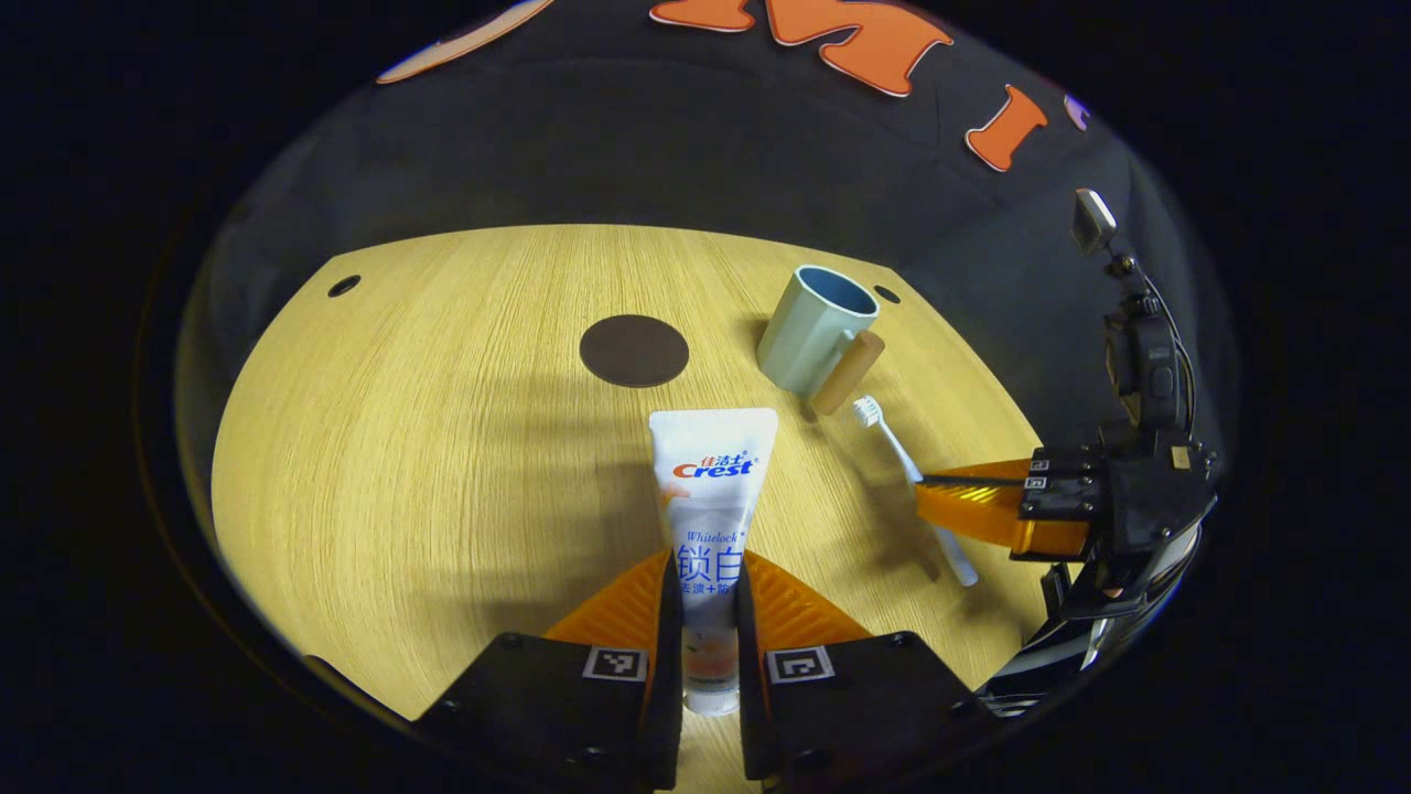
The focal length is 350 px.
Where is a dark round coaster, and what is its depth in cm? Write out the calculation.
Position in the image: (634, 351)
Edge pixels: (580, 350), (688, 350)
Apparent size = 688 - 580 = 108 px
Physical size ~ 8.5 cm
Depth = focal length * physical size / apparent size = 350 * 8.5 / 108 = 27.5 cm
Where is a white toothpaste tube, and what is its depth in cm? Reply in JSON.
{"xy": [712, 444], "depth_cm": 11.8}
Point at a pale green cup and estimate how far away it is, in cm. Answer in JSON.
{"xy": [825, 312], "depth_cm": 22.0}
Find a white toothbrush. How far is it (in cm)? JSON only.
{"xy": [864, 409], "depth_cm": 20.6}
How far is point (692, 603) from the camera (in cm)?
11.3
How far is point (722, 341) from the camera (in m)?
0.30
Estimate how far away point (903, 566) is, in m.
0.19
